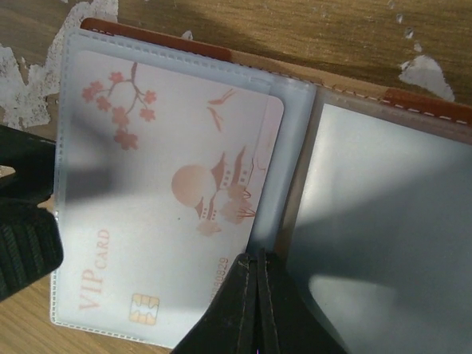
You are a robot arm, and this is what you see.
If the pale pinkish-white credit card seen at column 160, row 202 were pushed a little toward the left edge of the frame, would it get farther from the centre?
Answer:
yes
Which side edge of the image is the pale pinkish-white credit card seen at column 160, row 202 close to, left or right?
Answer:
left
